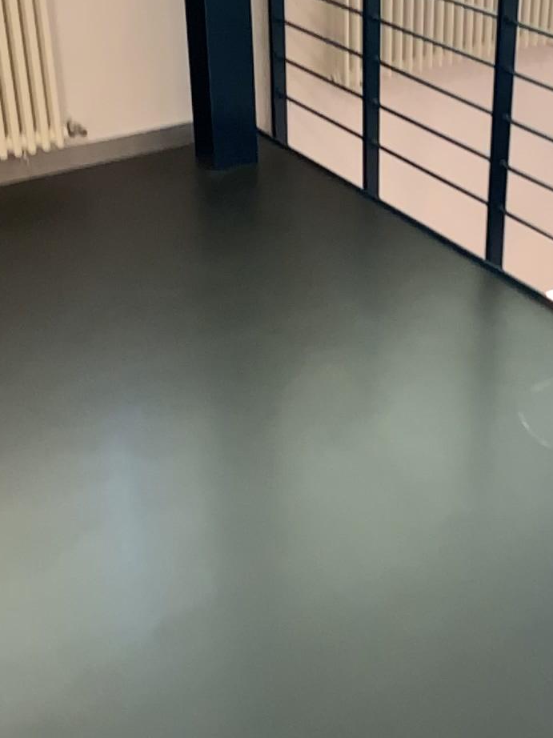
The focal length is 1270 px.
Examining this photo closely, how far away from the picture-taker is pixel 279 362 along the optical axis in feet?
10.0

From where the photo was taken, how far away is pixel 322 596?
2341mm

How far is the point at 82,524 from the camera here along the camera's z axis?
255 centimetres

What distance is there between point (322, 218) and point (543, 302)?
2.56 feet

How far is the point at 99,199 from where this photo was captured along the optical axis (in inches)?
154

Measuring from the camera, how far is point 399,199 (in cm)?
394

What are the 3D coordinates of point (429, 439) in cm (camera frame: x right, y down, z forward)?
(33, 15, 276)

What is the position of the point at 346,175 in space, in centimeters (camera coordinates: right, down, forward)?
(22, -62, 408)

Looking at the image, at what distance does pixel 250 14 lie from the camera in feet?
14.1

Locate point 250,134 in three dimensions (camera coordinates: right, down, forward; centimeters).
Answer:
(-9, -81, 434)

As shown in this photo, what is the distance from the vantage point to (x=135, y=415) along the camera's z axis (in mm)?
2863

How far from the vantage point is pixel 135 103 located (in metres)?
4.24

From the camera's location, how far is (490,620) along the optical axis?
7.43 ft
